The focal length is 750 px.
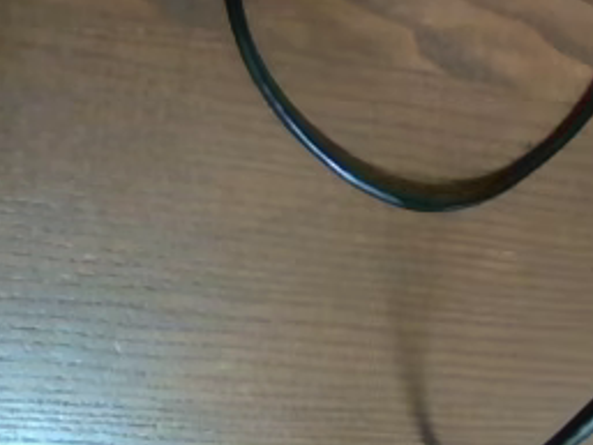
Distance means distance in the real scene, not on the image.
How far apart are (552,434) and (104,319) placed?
0.174m

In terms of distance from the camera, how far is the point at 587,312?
0.279 metres

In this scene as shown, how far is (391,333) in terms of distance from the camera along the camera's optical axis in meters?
0.249

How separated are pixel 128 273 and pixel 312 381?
0.071 meters

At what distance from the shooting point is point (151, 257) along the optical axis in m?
0.214

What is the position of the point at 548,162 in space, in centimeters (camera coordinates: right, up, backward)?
(8.3, 1.9, -26.2)

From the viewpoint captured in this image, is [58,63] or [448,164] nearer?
[58,63]

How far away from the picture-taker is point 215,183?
21.8 cm

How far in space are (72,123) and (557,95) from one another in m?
0.157

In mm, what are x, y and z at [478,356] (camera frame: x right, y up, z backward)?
(63, -47, -263)

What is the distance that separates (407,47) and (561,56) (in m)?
0.057

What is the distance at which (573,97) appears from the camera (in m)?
0.262

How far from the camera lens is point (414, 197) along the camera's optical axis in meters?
0.243

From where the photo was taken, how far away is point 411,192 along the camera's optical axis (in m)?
0.243

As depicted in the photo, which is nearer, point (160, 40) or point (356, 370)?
point (160, 40)

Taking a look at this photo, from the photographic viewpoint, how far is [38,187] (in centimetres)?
19.9

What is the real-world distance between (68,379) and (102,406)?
0.54 inches

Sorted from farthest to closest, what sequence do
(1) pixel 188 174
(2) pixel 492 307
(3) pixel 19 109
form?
1. (2) pixel 492 307
2. (1) pixel 188 174
3. (3) pixel 19 109

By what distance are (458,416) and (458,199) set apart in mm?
77

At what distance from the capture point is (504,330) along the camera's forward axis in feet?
0.873

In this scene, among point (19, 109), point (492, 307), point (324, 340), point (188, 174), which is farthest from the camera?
point (492, 307)

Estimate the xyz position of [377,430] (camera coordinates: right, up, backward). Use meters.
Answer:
(0.027, -0.071, -0.252)

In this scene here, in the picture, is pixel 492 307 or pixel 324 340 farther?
pixel 492 307
